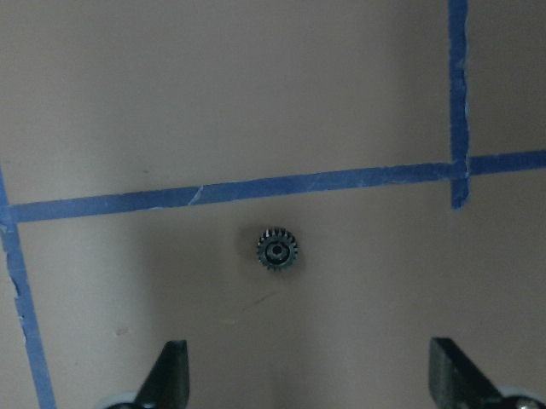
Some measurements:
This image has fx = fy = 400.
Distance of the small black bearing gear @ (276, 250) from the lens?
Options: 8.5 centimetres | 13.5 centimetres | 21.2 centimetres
21.2 centimetres

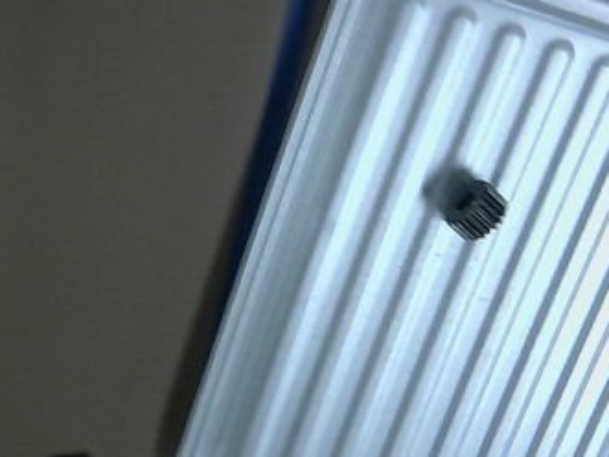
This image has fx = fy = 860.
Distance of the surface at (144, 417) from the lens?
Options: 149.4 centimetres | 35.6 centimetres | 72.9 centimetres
35.6 centimetres

